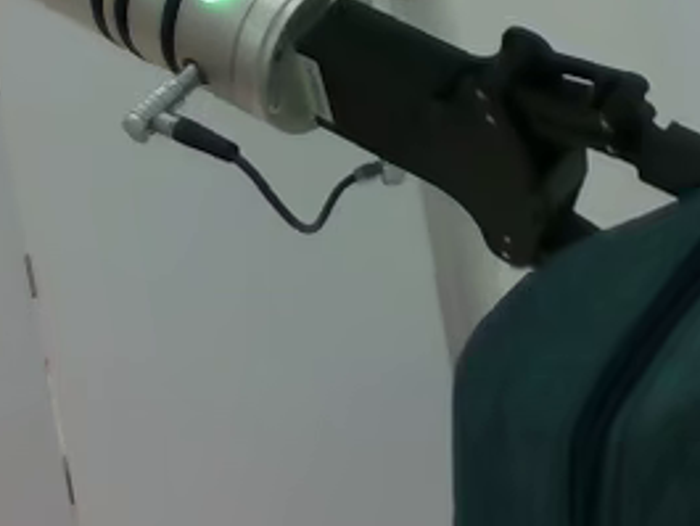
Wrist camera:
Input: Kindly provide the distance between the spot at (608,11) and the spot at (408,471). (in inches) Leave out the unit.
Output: 21.9
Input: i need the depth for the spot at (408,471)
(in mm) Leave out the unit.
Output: 1478
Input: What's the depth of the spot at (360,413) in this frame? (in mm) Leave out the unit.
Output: 1473
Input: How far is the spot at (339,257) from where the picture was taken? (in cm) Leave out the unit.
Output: 145.5
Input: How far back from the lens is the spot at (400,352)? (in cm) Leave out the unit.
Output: 146.3
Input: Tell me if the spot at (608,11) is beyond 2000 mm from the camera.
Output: no
